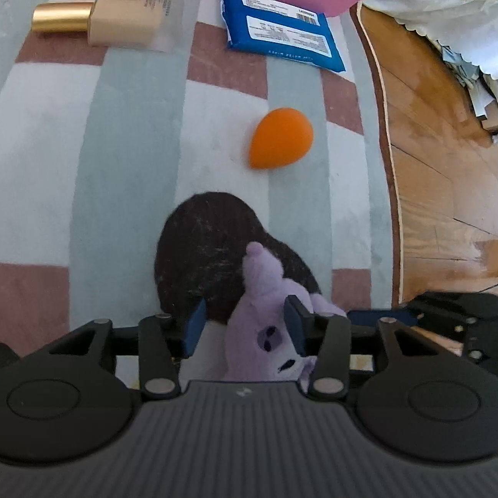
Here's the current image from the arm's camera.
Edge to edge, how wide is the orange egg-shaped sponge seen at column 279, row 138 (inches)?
1.6

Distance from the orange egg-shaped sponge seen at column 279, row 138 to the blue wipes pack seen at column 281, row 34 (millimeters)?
116

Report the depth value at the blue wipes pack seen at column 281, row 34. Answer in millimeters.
200

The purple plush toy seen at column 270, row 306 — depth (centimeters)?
14.3

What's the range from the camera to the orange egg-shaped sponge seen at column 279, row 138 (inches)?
6.7

